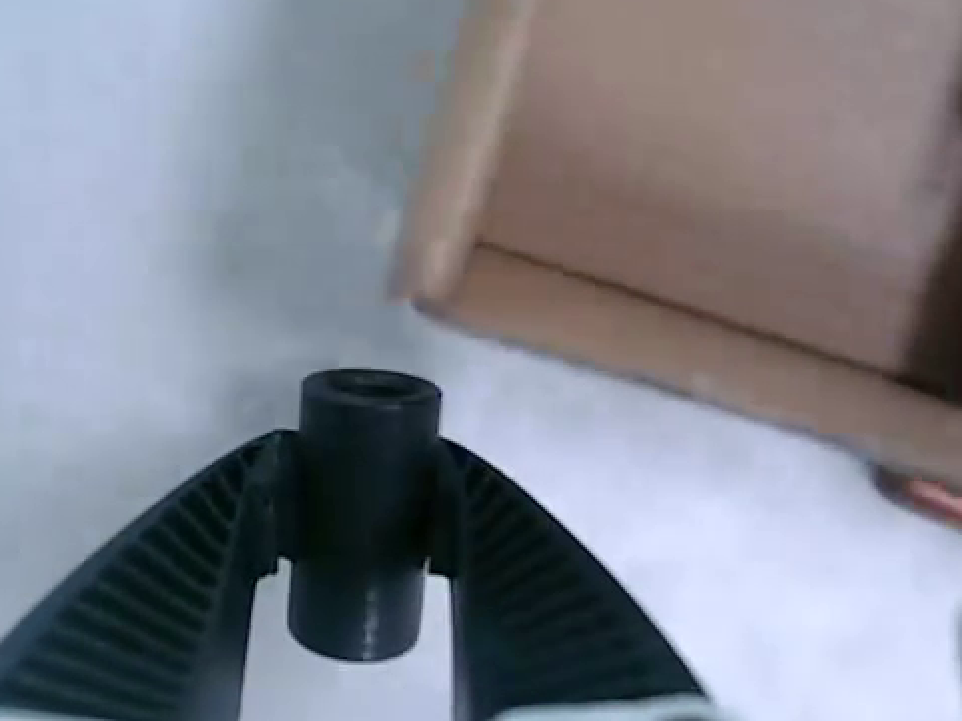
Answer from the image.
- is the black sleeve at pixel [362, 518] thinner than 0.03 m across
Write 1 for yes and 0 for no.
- 1
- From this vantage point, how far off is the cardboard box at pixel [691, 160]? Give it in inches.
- 4.9 in
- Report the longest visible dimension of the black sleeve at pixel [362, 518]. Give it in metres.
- 0.041 m
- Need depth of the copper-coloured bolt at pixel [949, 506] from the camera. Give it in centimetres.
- 12.4 cm
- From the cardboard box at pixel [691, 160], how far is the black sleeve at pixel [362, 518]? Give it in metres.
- 0.066 m
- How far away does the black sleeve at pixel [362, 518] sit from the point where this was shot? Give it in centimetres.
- 12.0 cm
